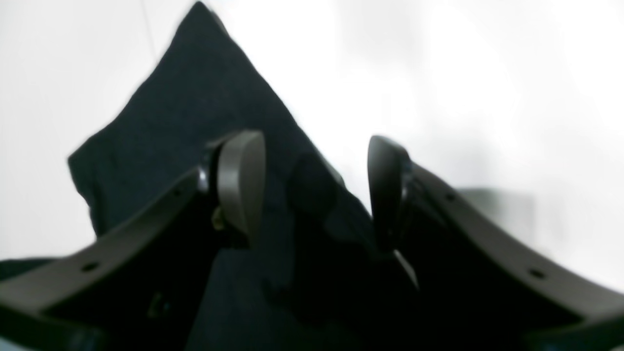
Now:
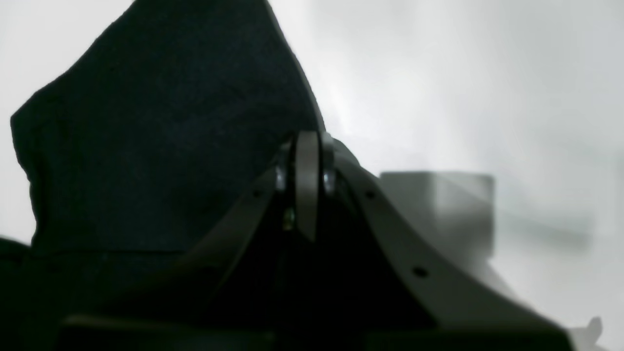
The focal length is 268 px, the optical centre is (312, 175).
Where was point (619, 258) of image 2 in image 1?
[521, 208]
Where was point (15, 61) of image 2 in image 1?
[87, 121]
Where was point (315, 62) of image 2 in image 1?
[290, 95]
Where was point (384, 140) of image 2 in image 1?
[342, 143]
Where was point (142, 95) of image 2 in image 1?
[175, 134]
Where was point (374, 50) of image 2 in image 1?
[327, 82]
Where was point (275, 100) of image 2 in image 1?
[265, 125]
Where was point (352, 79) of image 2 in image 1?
[315, 104]
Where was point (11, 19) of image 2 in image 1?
[83, 92]
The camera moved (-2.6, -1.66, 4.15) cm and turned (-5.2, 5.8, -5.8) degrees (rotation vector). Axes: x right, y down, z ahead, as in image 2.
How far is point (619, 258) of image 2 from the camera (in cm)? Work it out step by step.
Match in image 1: (521, 208)
Lens distortion: too large to triangulate
Depth by eye ≈ 9.2 cm
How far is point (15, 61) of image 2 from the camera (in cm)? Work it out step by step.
Match in image 1: (87, 121)
Lens distortion: too large to triangulate
Depth by eye ≈ 16.7 cm
